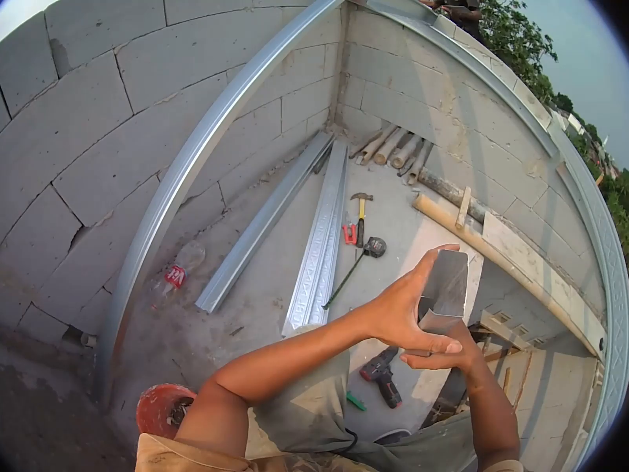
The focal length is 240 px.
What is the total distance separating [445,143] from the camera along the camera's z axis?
1.096m

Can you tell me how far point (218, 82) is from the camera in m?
0.589

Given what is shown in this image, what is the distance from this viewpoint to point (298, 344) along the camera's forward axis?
0.902ft

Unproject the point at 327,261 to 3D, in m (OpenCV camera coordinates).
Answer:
(0.048, 0.092, 0.886)

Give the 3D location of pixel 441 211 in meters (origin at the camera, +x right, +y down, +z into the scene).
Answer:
(0.570, -0.105, 0.974)

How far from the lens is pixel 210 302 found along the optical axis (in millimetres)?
734

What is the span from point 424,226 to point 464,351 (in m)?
0.800

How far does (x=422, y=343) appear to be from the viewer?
21.4 centimetres

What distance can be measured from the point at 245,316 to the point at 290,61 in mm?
990

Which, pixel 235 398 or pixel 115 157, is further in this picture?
pixel 115 157

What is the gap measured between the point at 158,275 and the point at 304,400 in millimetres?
778

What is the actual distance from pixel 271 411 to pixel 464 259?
1.172 feet

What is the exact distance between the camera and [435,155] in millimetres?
1174

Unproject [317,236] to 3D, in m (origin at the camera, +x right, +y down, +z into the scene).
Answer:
(0.010, 0.001, 0.916)

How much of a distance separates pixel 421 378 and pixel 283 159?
3.759 feet

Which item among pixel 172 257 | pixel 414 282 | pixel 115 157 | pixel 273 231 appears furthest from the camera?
pixel 273 231

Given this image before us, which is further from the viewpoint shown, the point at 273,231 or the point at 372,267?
the point at 273,231

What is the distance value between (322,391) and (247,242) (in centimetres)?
63.7

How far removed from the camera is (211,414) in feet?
0.683

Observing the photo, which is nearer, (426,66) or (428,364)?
(428,364)

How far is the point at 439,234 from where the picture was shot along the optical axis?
0.956m

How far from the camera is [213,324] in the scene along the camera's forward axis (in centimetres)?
75.4

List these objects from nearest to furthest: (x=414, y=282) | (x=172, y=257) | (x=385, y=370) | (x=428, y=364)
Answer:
(x=414, y=282), (x=428, y=364), (x=385, y=370), (x=172, y=257)
